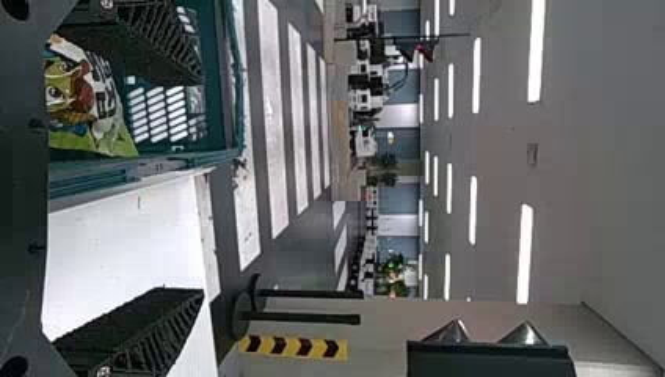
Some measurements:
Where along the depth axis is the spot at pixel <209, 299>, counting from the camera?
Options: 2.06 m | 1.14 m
2.06 m

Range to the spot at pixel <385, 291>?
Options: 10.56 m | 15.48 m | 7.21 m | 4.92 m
10.56 m

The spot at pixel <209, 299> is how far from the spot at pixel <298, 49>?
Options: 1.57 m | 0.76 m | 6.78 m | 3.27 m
3.27 m

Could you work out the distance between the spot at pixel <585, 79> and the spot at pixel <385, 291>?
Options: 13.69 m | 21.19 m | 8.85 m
8.85 m

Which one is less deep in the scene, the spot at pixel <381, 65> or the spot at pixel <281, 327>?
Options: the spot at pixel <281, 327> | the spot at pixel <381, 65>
the spot at pixel <281, 327>

